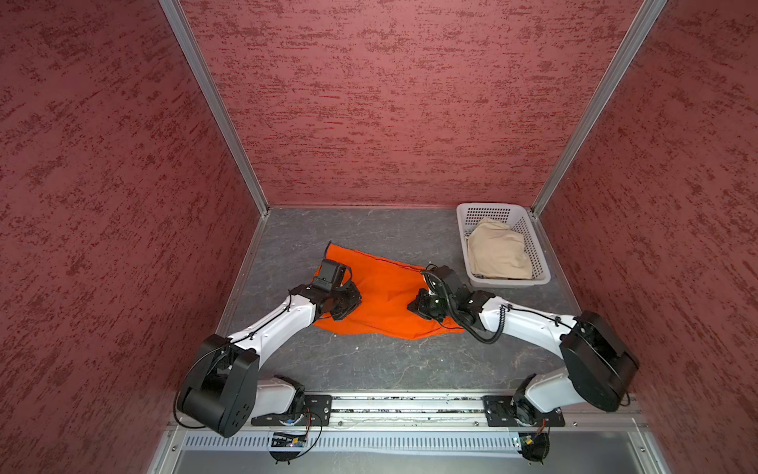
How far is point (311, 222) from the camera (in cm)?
118.7
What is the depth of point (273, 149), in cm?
105.4
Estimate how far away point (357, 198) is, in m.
1.245
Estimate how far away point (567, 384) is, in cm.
52.5
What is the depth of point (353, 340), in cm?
88.6
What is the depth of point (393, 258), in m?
1.069
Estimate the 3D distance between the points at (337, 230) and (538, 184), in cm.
85.1
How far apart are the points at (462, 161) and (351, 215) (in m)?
0.495
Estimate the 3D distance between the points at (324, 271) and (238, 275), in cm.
56.2
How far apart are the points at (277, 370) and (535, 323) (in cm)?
69.9
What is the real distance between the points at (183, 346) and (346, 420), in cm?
48.6
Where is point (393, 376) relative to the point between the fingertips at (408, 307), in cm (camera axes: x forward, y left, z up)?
-5.0, 4.5, -18.3
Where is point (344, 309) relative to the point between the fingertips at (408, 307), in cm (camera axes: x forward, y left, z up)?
-8.6, 17.8, 1.7
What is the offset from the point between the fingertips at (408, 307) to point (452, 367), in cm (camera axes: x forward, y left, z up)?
-3.1, -12.7, -16.6
